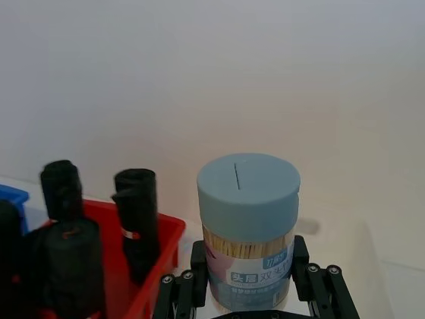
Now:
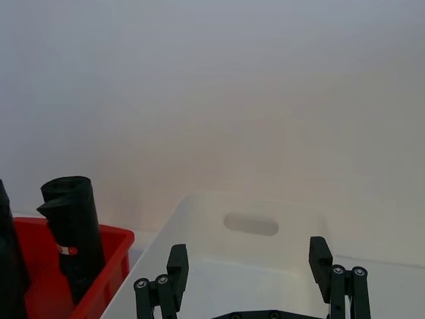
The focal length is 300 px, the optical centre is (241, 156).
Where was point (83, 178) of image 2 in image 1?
[149, 171]
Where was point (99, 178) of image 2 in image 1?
[152, 168]
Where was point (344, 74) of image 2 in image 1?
[401, 84]
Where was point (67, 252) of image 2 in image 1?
[131, 236]
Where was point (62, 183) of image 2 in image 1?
[132, 174]
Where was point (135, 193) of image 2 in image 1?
[184, 184]
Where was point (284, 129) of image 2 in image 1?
[333, 134]
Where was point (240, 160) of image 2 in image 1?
[288, 161]
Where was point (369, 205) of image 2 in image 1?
[412, 213]
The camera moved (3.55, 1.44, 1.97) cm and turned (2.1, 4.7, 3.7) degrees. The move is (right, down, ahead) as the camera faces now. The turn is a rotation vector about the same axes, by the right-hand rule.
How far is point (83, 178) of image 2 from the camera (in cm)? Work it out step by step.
Match in image 1: (149, 171)
Lens distortion: small
Without the rotation = (149, 171) rotated by (-2.1, -4.7, -3.7) degrees = (123, 190)
Parallax in x = 123 - 83 = 40 px
Pixels from centre = 123 - 241 = -118 px
Depth = (focal length · move right - pixels from centre · move ahead) / parallax = (300 · 3.55 - (-118) · 1.97) / 40 = (1065 - (-232.46)) / 40 = 1297.46 / 40 = 32.4 cm
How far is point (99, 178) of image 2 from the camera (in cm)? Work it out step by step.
Match in image 1: (152, 168)
Lens distortion: small
Without the rotation = (152, 168) rotated by (-2.1, -4.7, -3.7) degrees = (126, 186)
Parallax in x = 126 - 99 = 27 px
Pixels from centre = 126 - 241 = -115 px
Depth = (focal length · move right - pixels from centre · move ahead) / parallax = (300 · 3.55 - (-115) · 1.97) / 27 = (1065 - (-226.55)) / 27 = 1291.55 / 27 = 47.8 cm
